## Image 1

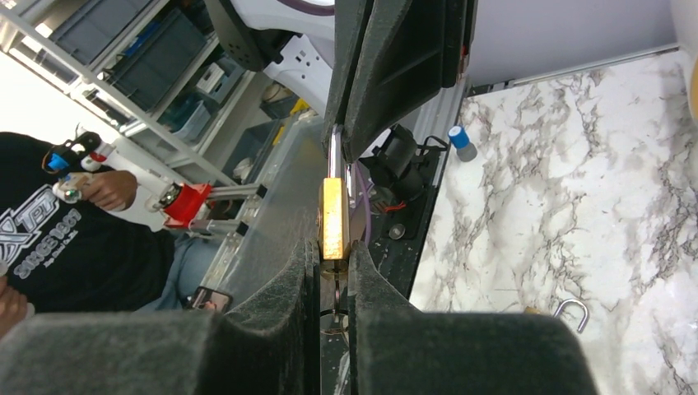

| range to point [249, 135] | 9.0 ft |
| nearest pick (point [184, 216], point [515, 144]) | point [515, 144] |
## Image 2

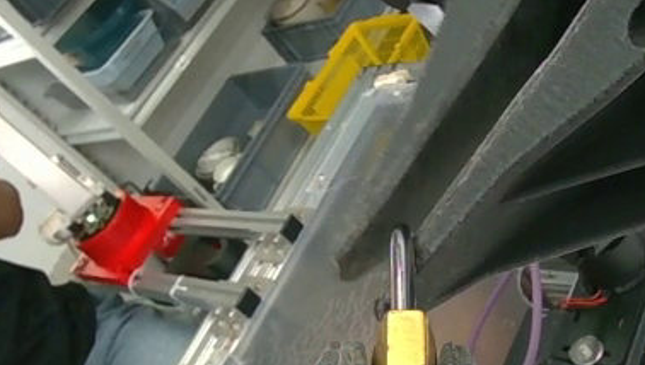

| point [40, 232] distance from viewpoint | 3.9 ft |
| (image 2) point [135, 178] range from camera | 7.8 ft |
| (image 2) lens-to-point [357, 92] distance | 3.8 ft |
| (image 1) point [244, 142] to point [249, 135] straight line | 0.2 ft |
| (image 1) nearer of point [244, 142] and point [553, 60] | point [553, 60] |
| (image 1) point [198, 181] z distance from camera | 7.7 ft |
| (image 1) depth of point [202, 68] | 7.2 ft |
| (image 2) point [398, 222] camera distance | 0.5 ft |
